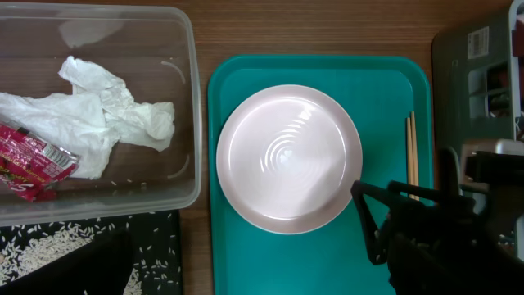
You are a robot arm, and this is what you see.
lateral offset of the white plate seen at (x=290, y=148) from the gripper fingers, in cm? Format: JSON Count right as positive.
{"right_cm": 3.6}

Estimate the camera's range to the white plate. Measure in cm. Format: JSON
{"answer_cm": 34.8}

